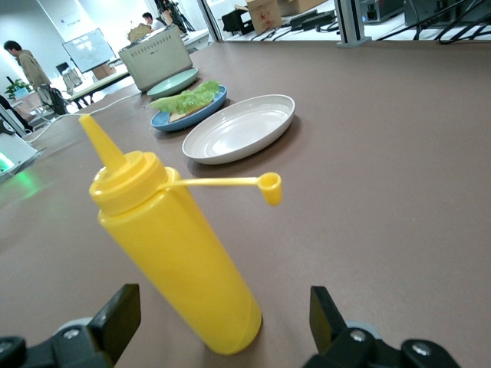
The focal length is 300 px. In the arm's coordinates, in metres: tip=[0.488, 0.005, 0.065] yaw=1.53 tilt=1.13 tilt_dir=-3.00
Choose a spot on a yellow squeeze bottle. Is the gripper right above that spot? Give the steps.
Yellow squeeze bottle: pixel (150, 214)
Where the gripper would land: (270, 352)
Error right in the image ≈ -0.013 m
Error up in the image ≈ 0.008 m
Image right, in the arm's axes = (cos(yaw), sin(yaw)) = (cos(1.53), sin(1.53)) = (0.041, 0.999)
Image up, in the arm's axes = (-sin(yaw), cos(yaw)) = (-0.999, 0.041)
Move = error right * image right + error up * image up = -0.013 * (0.041, 0.999) + 0.008 * (-0.999, 0.041) = (-0.009, -0.013) m
New position = tip + move = (0.488, 0.005) + (-0.009, -0.013) = (0.479, -0.008) m
Distance to move = sqrt((-0.009)^2 + (-0.013)^2) = 0.016 m
Lined up (within 0.02 m)? 0.016 < 0.02, so yes
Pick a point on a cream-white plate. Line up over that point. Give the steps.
Cream-white plate: pixel (246, 126)
Where the gripper would land: (270, 352)
Error right in the image ≈ -0.010 m
Error up in the image ≈ 0.385 m
Image right, in the arm's axes = (cos(yaw), sin(yaw)) = (cos(1.53), sin(1.53)) = (0.041, 0.999)
Image up, in the arm's axes = (-sin(yaw), cos(yaw)) = (-0.999, 0.041)
Move = error right * image right + error up * image up = -0.010 * (0.041, 0.999) + 0.385 * (-0.999, 0.041) = (-0.385, 0.006) m
New position = tip + move = (0.488, 0.005) + (-0.385, 0.006) = (0.103, 0.011) m
Distance to move = sqrt((-0.385)^2 + 0.006^2) = 0.385 m
Lined up already (within 0.02 m)? 0.385 >= 0.02, so no
